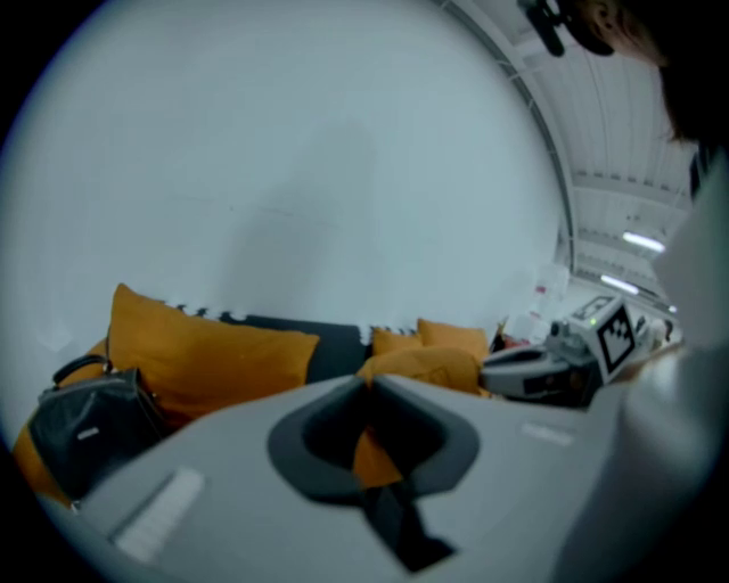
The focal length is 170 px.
(1) Which has the larger distance to the camera, the spot at (x=434, y=281) or the spot at (x=395, y=171)?
Solution: spot at (x=434, y=281)
(2) What's the range from the camera to the spot at (x=214, y=311) in inches?
Solution: 14.8
(3) From the camera's viewpoint, is the spot at (x=482, y=385) closer in than the spot at (x=347, y=254)?
Solution: Yes
(4) I'm wondering how far the spot at (x=347, y=254) is from the spot at (x=482, y=385). Give it in inches.
Solution: 17.7
